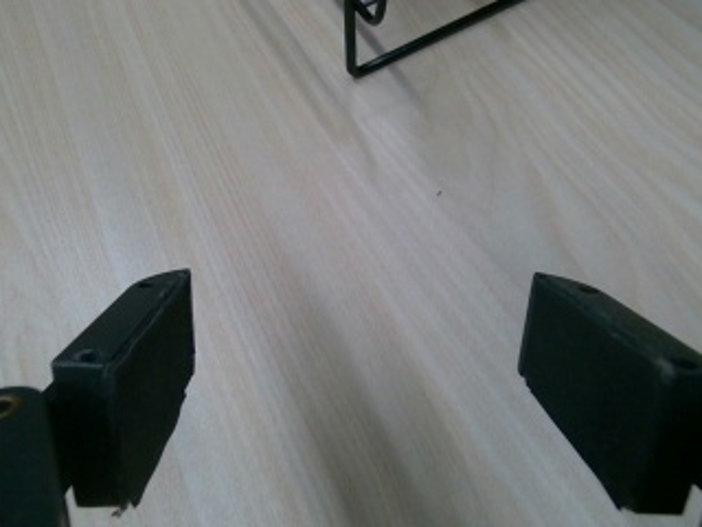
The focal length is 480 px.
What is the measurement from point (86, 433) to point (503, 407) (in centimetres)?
11.8

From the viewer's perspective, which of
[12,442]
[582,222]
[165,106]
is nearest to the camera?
[12,442]

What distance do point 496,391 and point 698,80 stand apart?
0.148m

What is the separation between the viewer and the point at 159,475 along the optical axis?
0.139 metres

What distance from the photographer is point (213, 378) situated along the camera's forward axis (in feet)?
0.492

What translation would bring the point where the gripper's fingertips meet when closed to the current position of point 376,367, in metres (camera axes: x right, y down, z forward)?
(0.008, 0.026, 0.038)

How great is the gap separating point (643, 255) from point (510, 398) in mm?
67

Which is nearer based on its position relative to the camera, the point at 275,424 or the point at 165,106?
the point at 275,424

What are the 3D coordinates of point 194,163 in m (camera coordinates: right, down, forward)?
(-0.062, -0.039, 0.183)

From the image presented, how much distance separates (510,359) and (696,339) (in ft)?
0.185

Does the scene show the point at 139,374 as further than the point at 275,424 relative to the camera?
No

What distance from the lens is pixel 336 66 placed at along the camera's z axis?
0.658 ft

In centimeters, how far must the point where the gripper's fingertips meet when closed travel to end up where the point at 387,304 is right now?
4.9

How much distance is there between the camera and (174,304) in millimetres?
84

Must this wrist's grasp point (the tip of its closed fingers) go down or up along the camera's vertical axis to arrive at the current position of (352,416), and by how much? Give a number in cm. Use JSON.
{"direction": "down", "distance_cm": 4.0}

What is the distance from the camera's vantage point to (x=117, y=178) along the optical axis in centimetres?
18.1

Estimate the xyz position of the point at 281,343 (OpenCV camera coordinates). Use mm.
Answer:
(-23, 26, 154)

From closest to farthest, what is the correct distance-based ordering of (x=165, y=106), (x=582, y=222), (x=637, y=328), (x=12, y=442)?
(x=12, y=442)
(x=637, y=328)
(x=582, y=222)
(x=165, y=106)

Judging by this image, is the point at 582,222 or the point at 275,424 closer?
the point at 275,424

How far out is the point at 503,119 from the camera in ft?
0.618

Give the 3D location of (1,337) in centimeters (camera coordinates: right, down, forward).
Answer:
(-12.3, 2.6, 15.6)

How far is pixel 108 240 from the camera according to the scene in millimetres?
170

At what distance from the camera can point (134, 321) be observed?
7.3 centimetres

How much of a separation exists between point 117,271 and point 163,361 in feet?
0.335

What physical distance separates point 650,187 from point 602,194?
17 millimetres

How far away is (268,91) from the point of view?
0.645 feet

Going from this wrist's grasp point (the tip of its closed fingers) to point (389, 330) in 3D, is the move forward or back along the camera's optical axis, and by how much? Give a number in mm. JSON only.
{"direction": "forward", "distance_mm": 43}
